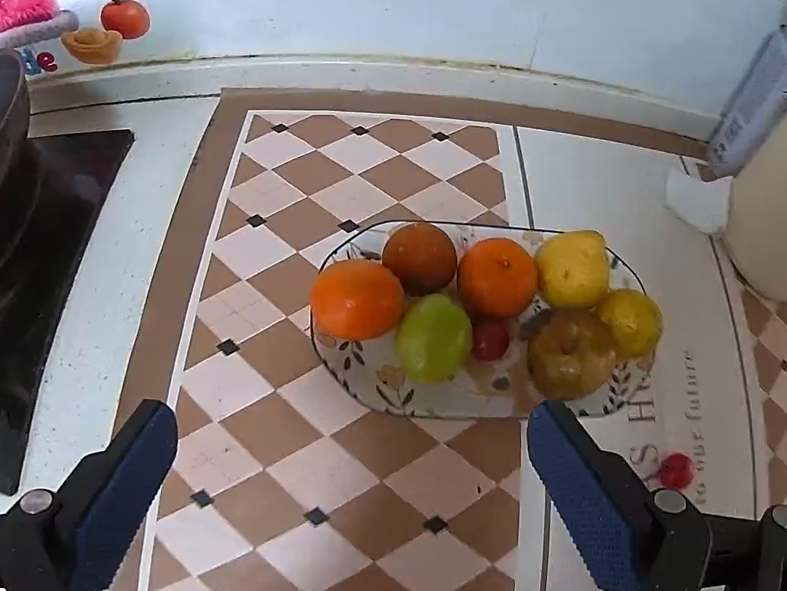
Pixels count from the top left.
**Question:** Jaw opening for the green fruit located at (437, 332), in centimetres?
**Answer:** 5.5 centimetres

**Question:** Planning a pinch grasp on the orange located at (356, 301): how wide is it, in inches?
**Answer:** 2.5 inches

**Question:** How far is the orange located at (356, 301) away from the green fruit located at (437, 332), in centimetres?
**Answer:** 5.6 centimetres

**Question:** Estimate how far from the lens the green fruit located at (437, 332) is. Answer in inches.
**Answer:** 11.7 inches

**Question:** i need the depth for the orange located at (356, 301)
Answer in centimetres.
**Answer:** 29.7 centimetres

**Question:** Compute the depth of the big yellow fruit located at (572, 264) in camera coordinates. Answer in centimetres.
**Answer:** 31.1 centimetres

